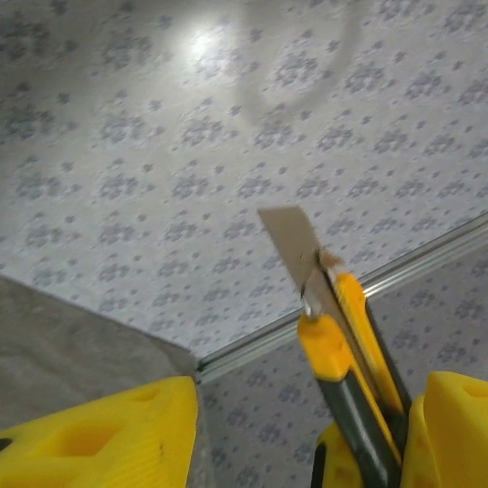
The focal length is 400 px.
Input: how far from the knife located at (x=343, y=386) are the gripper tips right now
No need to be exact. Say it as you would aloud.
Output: Three centimetres.
